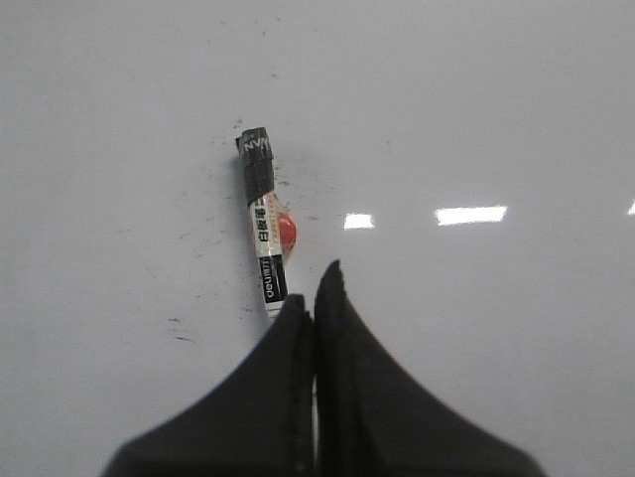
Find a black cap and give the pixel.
258,171
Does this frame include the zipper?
No
